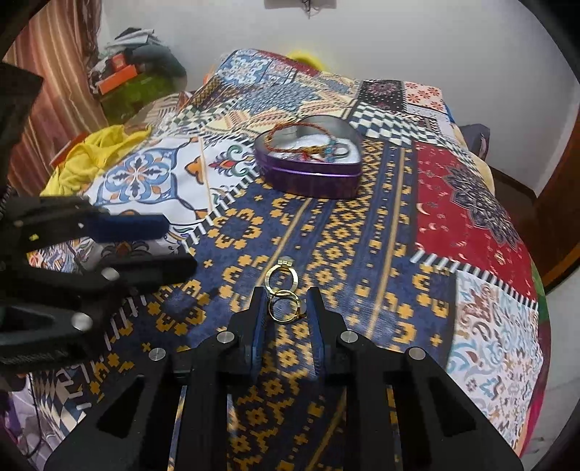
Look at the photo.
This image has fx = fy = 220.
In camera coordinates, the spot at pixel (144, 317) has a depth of 11.7 cm.
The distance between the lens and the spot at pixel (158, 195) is 18.2 cm.
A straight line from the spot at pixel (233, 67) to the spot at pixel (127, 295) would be 64.9 cm long.
